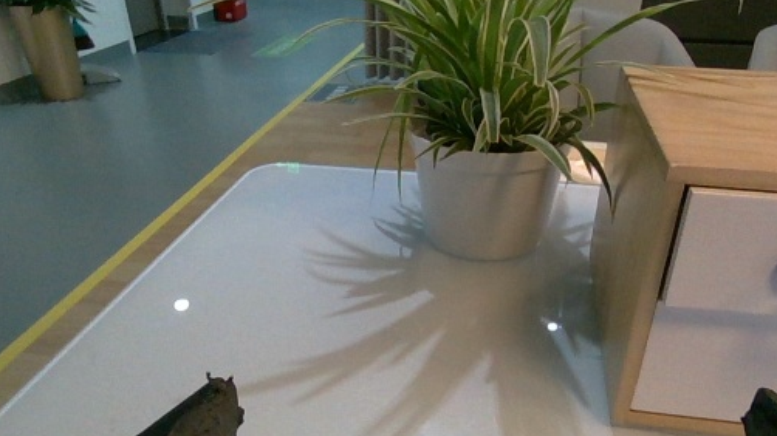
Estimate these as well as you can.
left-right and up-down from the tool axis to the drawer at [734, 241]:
6.7 in to the right, 3.7 in down
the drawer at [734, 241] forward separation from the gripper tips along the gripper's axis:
9.5 in
